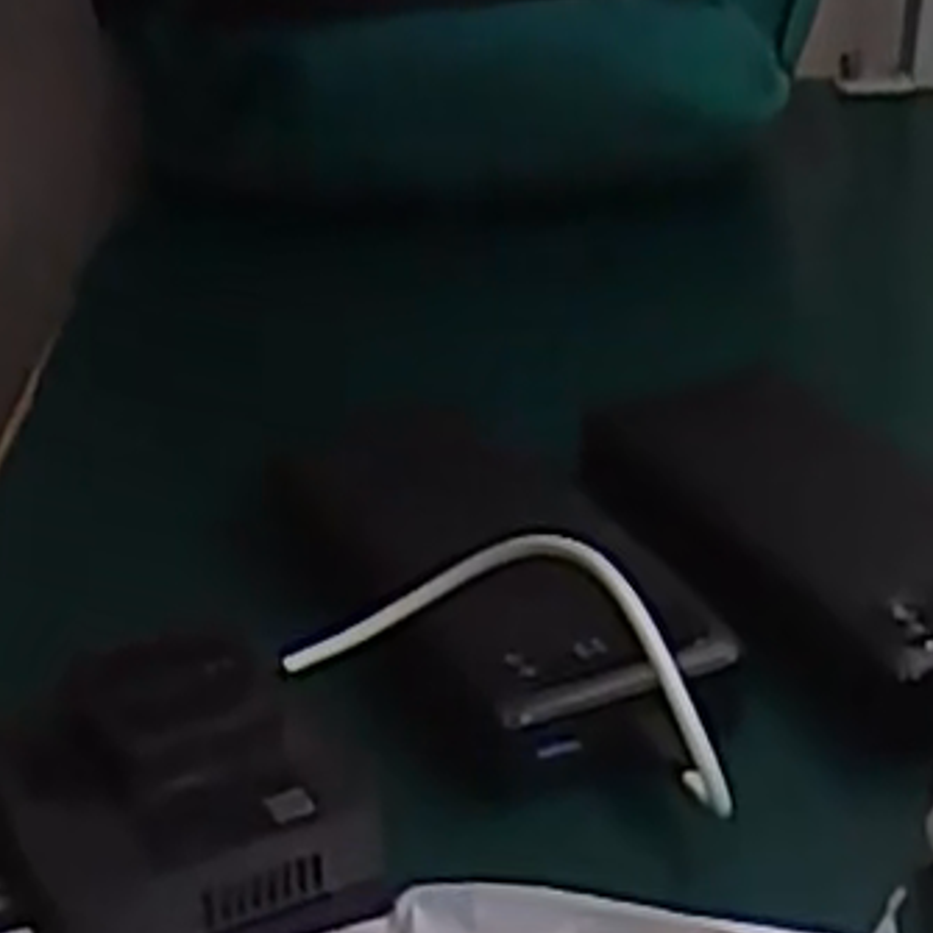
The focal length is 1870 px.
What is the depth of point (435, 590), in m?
0.405
